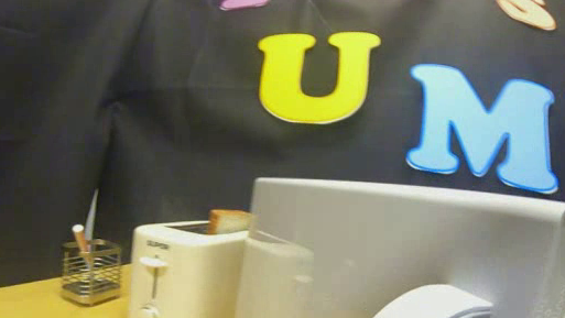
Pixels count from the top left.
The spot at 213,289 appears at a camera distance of 40 centimeters.
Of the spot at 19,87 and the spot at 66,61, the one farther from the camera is the spot at 66,61.
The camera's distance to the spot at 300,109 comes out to 88 centimeters.
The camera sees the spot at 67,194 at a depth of 90 centimeters.
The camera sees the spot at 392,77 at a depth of 82 centimeters.
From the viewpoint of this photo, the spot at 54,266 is 84 centimeters away.
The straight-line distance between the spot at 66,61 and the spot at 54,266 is 70 centimeters.
